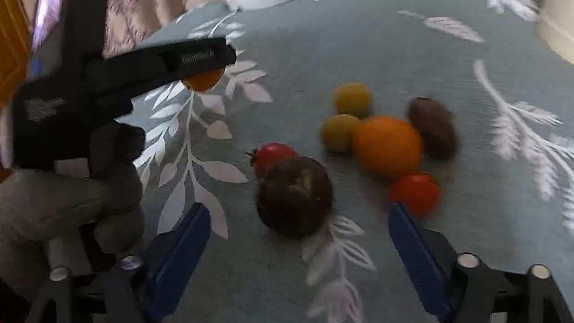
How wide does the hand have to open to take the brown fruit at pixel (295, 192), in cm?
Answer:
3.9 cm.
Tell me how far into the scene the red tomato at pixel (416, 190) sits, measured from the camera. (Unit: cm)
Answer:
13.1 cm.
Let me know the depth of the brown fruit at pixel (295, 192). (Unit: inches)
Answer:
5.3 in.
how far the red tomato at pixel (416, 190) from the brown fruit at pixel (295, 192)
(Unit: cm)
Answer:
6.1 cm.
